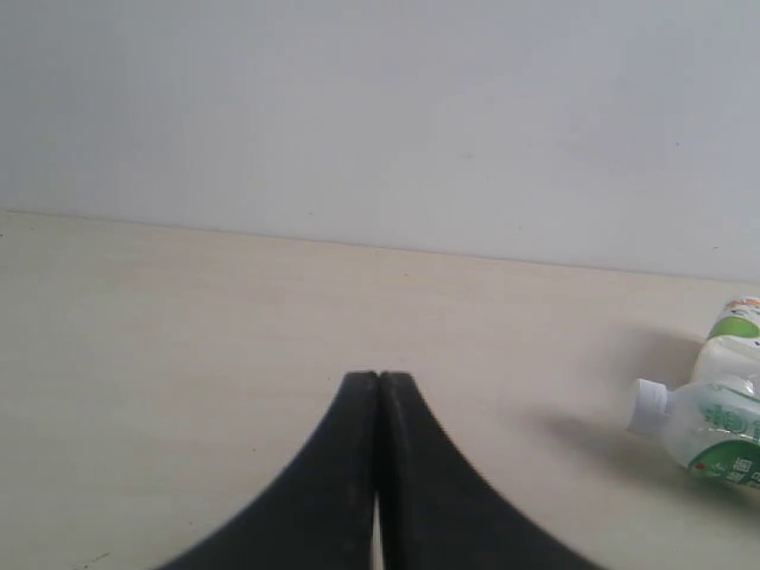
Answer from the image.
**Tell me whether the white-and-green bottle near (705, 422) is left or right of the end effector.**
right

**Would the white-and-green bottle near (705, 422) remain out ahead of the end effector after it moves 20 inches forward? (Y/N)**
N

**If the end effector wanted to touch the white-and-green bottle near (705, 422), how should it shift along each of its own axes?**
right: 8.2 inches, then down: 6.3 inches, then forward: 8.6 inches

